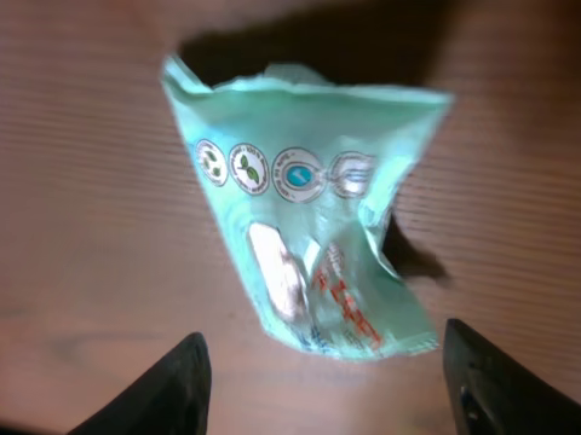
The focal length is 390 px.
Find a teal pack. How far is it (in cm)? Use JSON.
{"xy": [308, 145], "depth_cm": 10.2}
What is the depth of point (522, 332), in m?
0.171
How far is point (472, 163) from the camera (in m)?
0.129
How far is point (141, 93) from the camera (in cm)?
13.8
